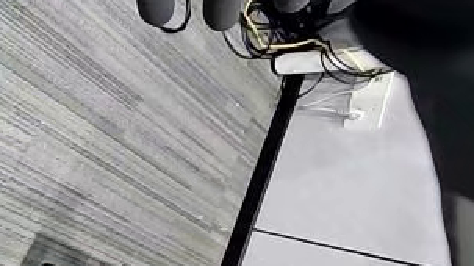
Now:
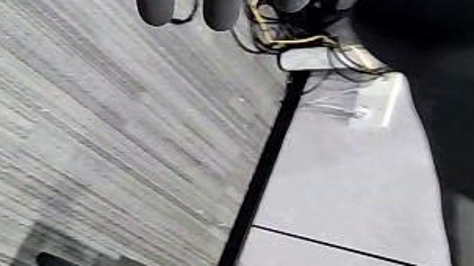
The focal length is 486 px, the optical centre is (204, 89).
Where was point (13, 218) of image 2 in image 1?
[15, 230]
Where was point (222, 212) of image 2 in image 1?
[222, 216]
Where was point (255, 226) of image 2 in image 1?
[255, 229]
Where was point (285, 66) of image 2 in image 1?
[279, 70]
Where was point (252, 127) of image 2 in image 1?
[249, 132]
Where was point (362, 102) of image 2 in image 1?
[356, 104]
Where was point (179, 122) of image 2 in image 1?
[176, 129]
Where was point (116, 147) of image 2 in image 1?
[115, 156]
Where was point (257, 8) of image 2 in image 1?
[248, 14]
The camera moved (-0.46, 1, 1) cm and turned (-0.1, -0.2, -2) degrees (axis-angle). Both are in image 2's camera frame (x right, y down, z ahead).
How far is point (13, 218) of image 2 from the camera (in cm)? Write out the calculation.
Match in image 1: (15, 230)
Lens distortion: small
With the camera's turn undone = (15, 230) rotated by (0.1, 0.2, 2) degrees = (12, 222)
Disparity in y = 222 - 218 = 4 px, too small to triangulate
Depth by eye ~ 75.6 cm
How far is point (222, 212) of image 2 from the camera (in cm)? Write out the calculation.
Match in image 1: (222, 216)
Lens distortion: small
With the camera's turn undone = (222, 216) rotated by (0.1, 0.2, 2) degrees = (219, 216)
Disparity in y = 216 - 212 = 4 px, too small to triangulate
Depth by eye ~ 112.2 cm
